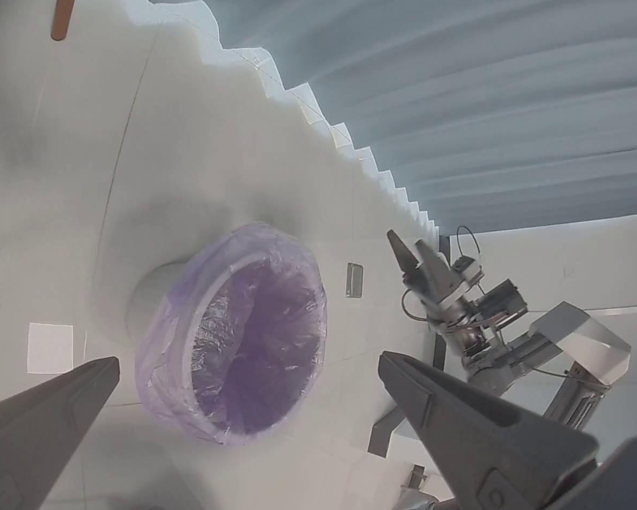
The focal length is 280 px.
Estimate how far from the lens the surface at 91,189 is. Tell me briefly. 325 mm.
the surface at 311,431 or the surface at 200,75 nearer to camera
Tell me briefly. Going with the surface at 200,75.
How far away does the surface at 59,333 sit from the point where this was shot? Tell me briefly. Roughly 286 mm.
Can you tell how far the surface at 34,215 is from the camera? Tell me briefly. 255 mm.
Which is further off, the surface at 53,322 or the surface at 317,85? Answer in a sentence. The surface at 317,85 is the more distant one.
